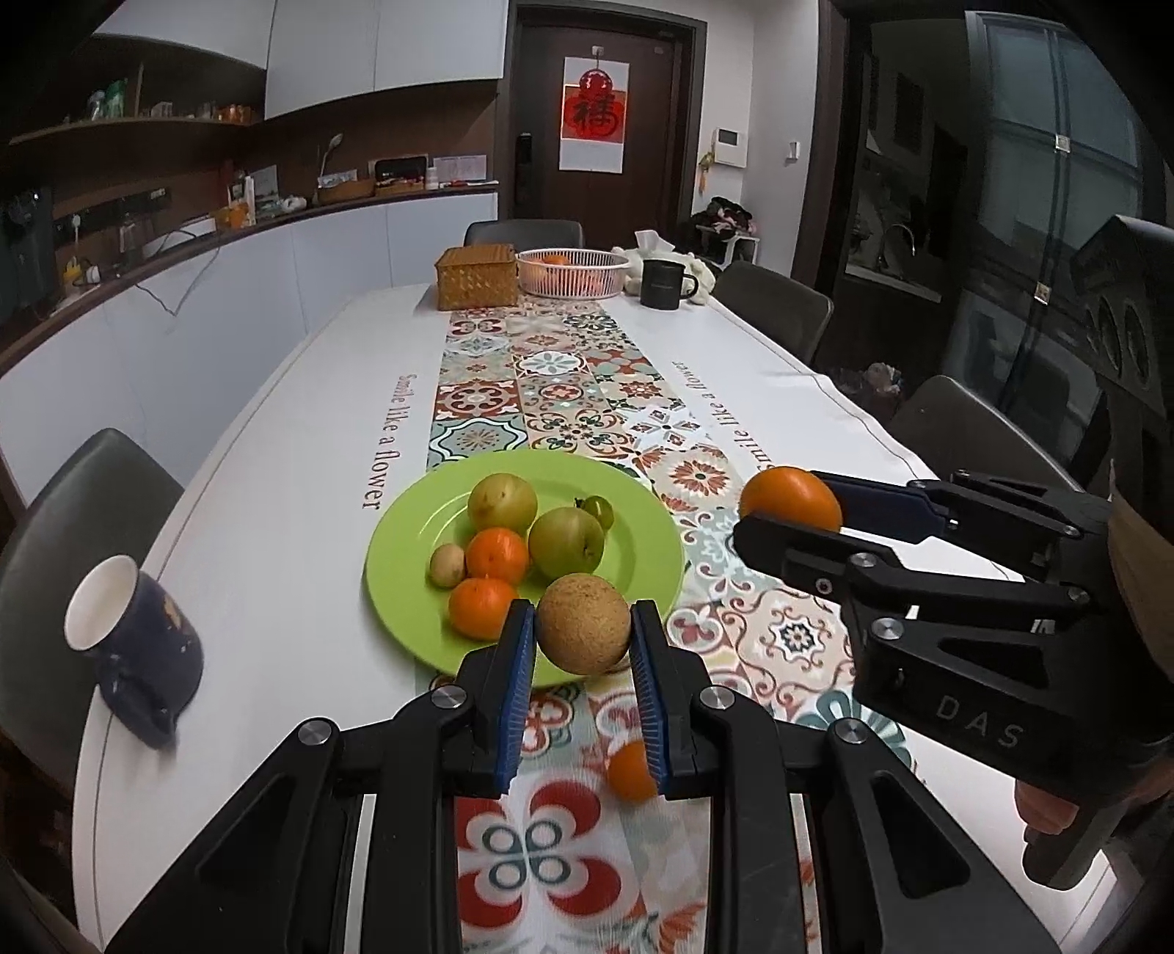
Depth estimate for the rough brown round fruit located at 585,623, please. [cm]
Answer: 11
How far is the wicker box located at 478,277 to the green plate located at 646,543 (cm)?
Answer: 68
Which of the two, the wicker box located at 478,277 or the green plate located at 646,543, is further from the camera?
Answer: wicker box
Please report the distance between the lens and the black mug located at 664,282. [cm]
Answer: 82
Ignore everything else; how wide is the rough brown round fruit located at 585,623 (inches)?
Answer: 1
